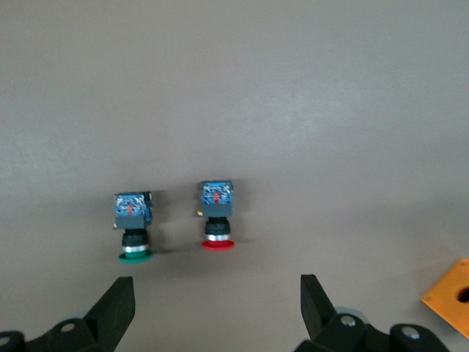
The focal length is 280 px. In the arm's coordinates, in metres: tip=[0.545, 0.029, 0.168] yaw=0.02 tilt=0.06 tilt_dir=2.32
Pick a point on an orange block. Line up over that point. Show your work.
Orange block: pixel (451, 297)
Where the gripper would land: (231, 216)
Offset right in the image: about 0.246 m
Offset up in the image: about -0.090 m
Image right, in the arm's axes = (cos(yaw), sin(yaw)) = (cos(0.02), sin(0.02)) = (1.000, 0.020)
Image up, in the arm's axes = (-sin(yaw), cos(yaw)) = (-0.020, 1.000)
Move = offset right * image right + offset up * image up = 0.246 * (1.000, 0.020) + (-0.090) * (-0.020, 1.000) = (0.248, -0.085) m
Target = tip + move = (0.545, 0.029) + (0.248, -0.085) = (0.793, -0.056) m
Distance to move = sqrt(0.248^2 + (-0.085)^2) = 0.262 m
Lined up to begin with (within 0.02 m)? 0.262 >= 0.02, so no
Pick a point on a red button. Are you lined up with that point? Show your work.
Red button: pixel (218, 213)
Where the gripper would land: (231, 216)
Offset right in the image: about -0.014 m
Offset up in the image: about 0.010 m
Image right, in the arm's axes = (cos(yaw), sin(yaw)) = (cos(0.02), sin(0.02)) = (1.000, 0.020)
Image up, in the arm's axes = (-sin(yaw), cos(yaw)) = (-0.020, 1.000)
Move = offset right * image right + offset up * image up = -0.014 * (1.000, 0.020) + 0.010 * (-0.020, 1.000) = (-0.014, 0.010) m
Target = tip + move = (0.545, 0.029) + (-0.014, 0.010) = (0.531, 0.039) m
Distance to move = sqrt((-0.014)^2 + 0.010^2) = 0.017 m
Lined up (within 0.02 m)? 0.017 < 0.02, so yes
